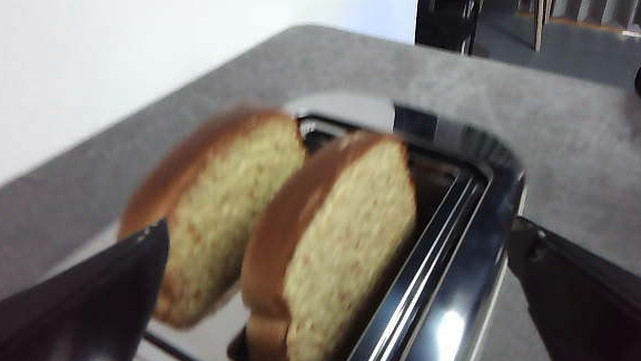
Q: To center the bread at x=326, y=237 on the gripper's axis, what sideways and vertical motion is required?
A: 5 millimetres left / 27 millimetres down
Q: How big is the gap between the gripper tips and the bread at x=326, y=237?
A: roughly 50 millimetres
